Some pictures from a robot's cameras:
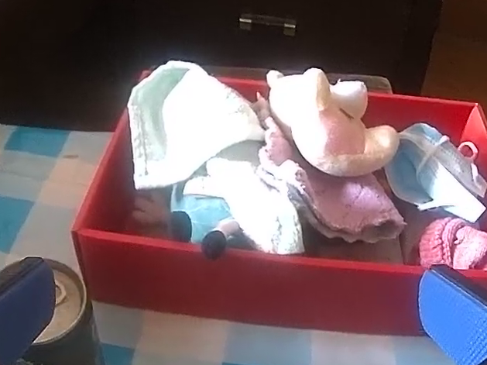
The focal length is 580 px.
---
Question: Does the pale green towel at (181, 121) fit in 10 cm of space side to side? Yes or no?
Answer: Yes

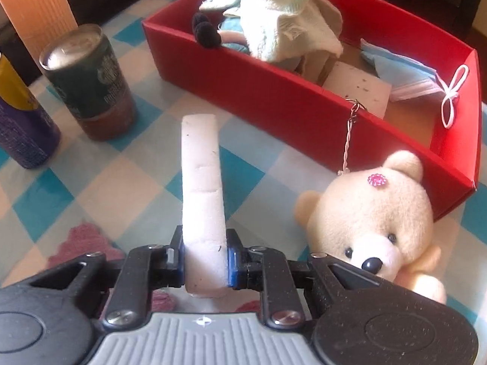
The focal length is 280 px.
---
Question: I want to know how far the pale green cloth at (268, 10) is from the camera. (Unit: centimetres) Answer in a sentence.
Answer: The range from the camera to the pale green cloth at (268, 10) is 17.0 cm.

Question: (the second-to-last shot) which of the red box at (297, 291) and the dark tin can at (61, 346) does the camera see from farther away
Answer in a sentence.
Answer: For the red box at (297, 291) versus the dark tin can at (61, 346), the deeper object is the red box.

